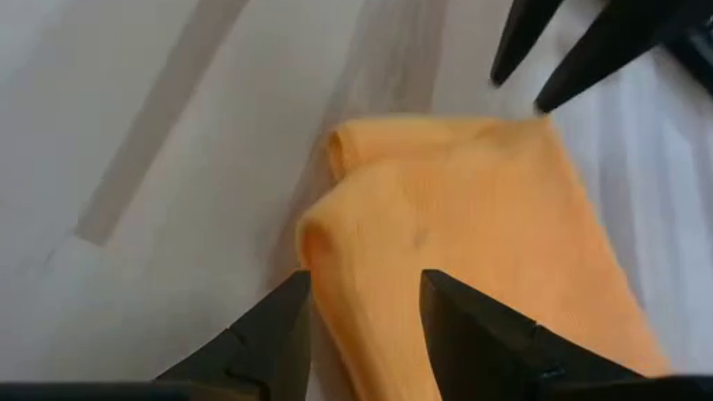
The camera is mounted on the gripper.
**Camera distance of the surface at (x=232, y=101)?**
149 millimetres

**depth from camera for the surface at (x=433, y=53)**
227 millimetres

**What is the distance between the camera and the surface at (x=414, y=210)?**
167 millimetres

**What distance is the surface at (x=27, y=163) from the camera at?**
107 millimetres

**What's the range from the camera to the surface at (x=366, y=283)?**
141 millimetres

**Could you estimate how far the surface at (x=27, y=369) is from the camera?**
94 millimetres

**In this picture, how far from the camera is the surface at (x=433, y=135)?**
190 millimetres

**How far does the surface at (x=27, y=163) sit from the surface at (x=433, y=53)?**
181 millimetres

